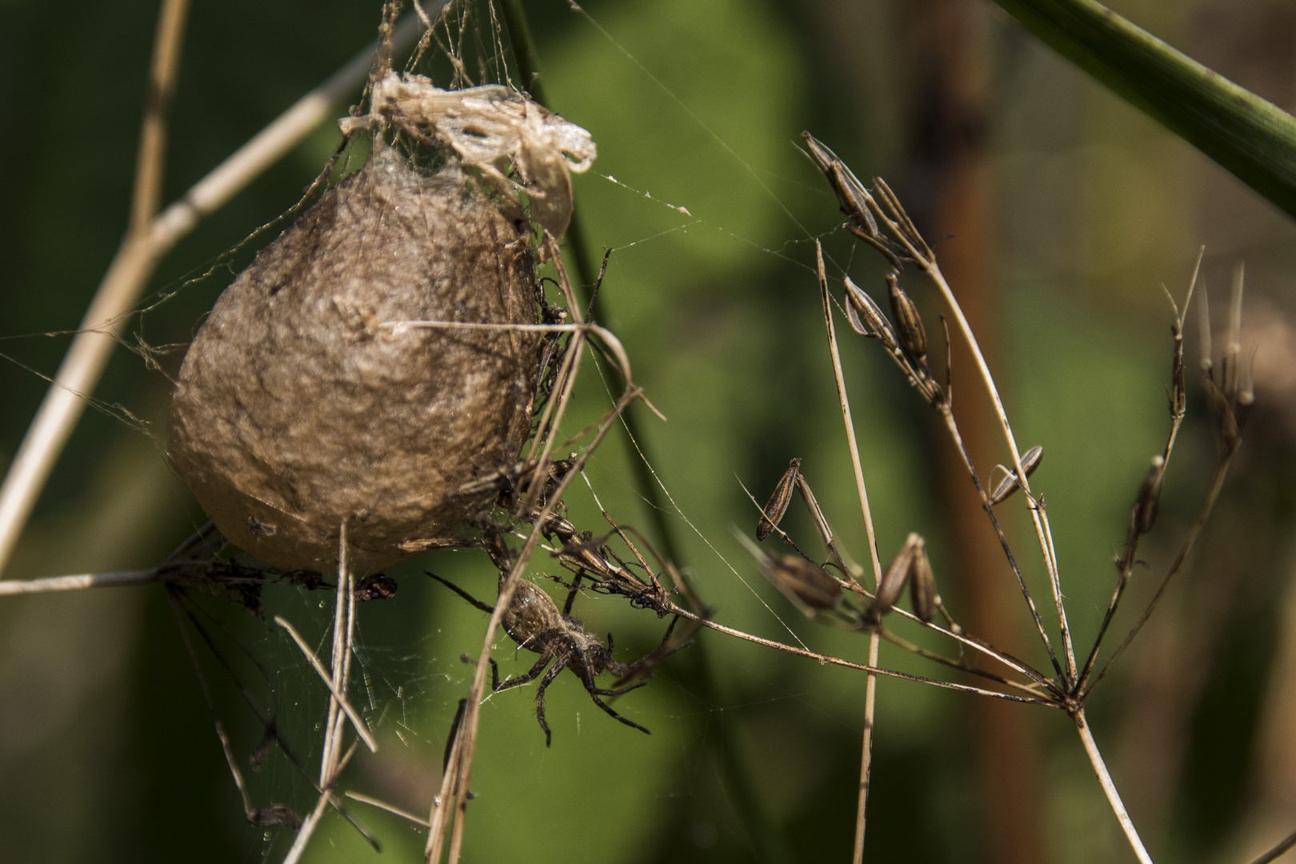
Question: How wide should I open the fingers to get around the spider, in cm?
Answer: 1.0

Question: If I'm looking through this camera, how far away is the spider, in cm?
Answer: 5.7

Question: To pick up the thin branching stem at (x=1133, y=531), how wide is it across, in cm?
Answer: 0.3

Question: Tell me how long the spider is, end to end. [cm]
Answer: 1.5

Question: If I'm looking through this camera, how far away is the seed head at (x=907, y=320), in cm?
Answer: 4.8

